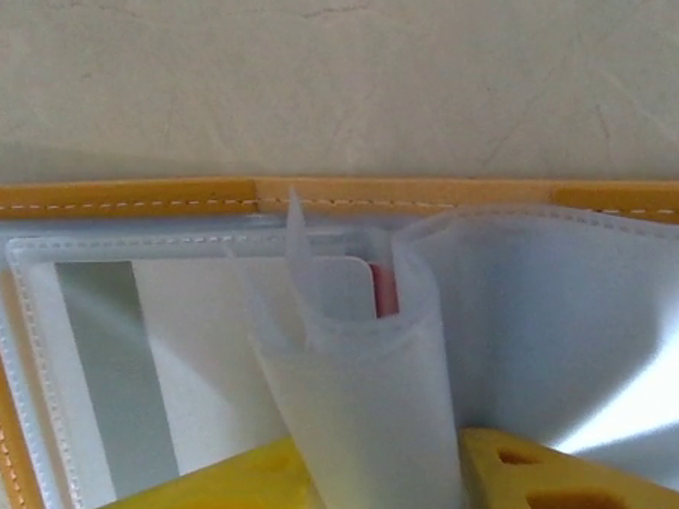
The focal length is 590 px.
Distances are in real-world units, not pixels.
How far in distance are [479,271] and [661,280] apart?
2.3cm

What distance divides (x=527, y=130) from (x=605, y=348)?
31 millimetres

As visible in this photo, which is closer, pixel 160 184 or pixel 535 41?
pixel 535 41

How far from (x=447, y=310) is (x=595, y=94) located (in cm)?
3.4

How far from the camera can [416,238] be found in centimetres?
7.9

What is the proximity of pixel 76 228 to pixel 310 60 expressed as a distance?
45 millimetres

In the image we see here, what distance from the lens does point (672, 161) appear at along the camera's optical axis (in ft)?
0.232

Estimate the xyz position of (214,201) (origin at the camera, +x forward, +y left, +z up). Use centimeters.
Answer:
(9.2, 1.9, 0.8)

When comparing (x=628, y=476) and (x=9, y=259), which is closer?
(x=628, y=476)

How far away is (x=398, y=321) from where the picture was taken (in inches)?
3.07

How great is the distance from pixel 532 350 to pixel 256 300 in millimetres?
39

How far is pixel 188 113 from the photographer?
0.300ft

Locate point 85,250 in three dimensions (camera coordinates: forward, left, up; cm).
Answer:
(9.4, 3.9, 0.1)

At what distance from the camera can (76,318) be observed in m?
0.098

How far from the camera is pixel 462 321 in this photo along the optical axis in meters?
0.080

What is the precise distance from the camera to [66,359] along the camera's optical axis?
0.102m

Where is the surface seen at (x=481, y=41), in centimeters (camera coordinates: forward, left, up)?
(7.4, -1.8, 2.7)

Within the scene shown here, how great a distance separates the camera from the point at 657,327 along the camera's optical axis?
0.073 m

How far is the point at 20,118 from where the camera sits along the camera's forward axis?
4.03 inches
